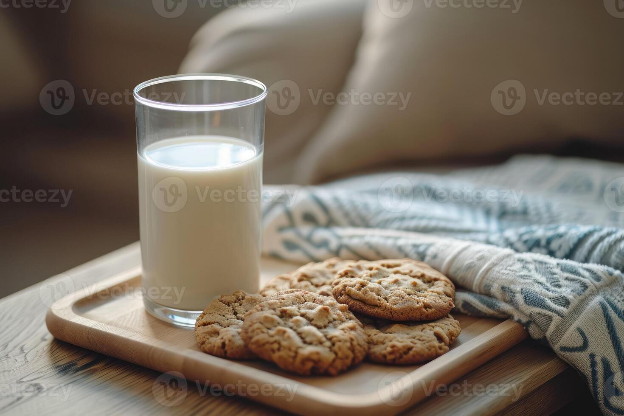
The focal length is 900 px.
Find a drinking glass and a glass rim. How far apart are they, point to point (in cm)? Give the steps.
Drinking glass: at (199, 189), depth ~ 50.9 cm
Glass rim: at (196, 78), depth ~ 54.6 cm
Difference across the image ~ 6.8 cm
Depth difference = 54.6 - 50.9 = 3.7 cm
Straight-line distance = sqrt(difference across the image**2 + depth difference**2) = sqrt(6.8**2 + 3.7**2) = 7.7 cm
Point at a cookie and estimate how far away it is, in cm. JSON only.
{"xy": [304, 333], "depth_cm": 47.0}
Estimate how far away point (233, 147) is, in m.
0.529
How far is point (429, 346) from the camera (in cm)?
47.9
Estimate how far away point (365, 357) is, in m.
0.485
